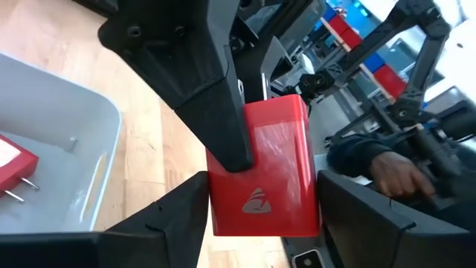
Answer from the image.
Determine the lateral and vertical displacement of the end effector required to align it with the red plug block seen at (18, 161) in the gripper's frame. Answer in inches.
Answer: left: 6.9in and down: 0.9in
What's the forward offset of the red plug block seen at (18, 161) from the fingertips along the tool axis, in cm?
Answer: 6.5cm
